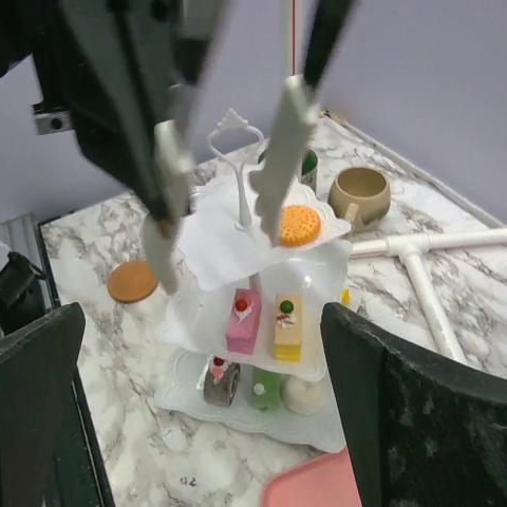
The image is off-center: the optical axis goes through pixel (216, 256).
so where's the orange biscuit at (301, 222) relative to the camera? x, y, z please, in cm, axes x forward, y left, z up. 38.5, -7.9, 3.2
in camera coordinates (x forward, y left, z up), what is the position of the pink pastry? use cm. 44.3, -3.1, -6.4
